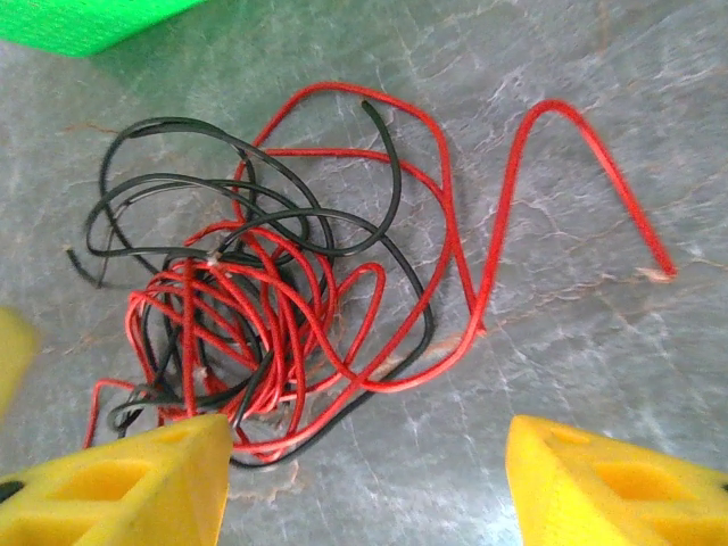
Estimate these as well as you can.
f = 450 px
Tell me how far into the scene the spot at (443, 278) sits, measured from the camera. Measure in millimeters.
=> 171 millimeters or so.
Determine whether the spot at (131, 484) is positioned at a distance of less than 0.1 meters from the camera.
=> Yes
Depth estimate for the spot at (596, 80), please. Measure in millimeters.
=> 149 millimeters.
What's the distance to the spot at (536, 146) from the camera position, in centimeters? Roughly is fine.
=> Looks like 16 centimeters.
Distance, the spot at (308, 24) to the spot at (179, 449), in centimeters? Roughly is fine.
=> Best guess: 20 centimeters.
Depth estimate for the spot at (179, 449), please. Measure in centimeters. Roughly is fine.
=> 7 centimeters from the camera.
